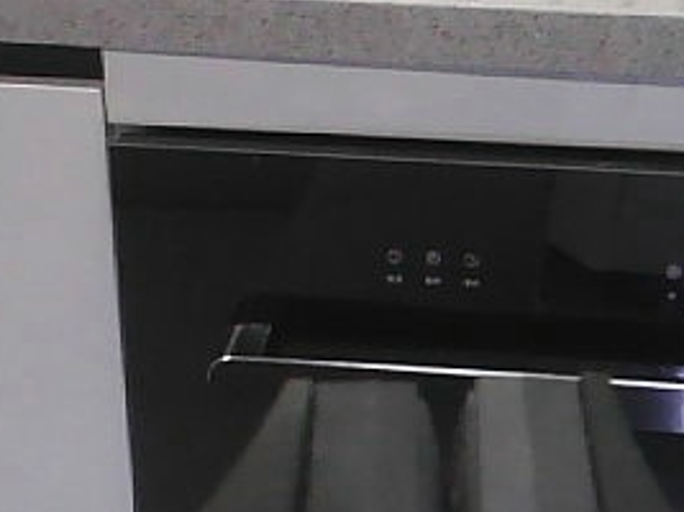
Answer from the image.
Tell me the distance from the viewpoint to the spot at pixel (52, 124). [cm]
80.5 centimeters
Guess how far the spot at pixel (73, 451) is from the lens. [cm]
91.1 centimeters
Given 18 centimeters, is the spot at pixel (485, 482) nearer the camera than that?
Yes
Give me the depth of the spot at pixel (613, 26). [cm]
72.4 centimeters
How far is the spot at pixel (682, 318) to the spot at pixel (152, 129) in cm?
35.8 centimeters
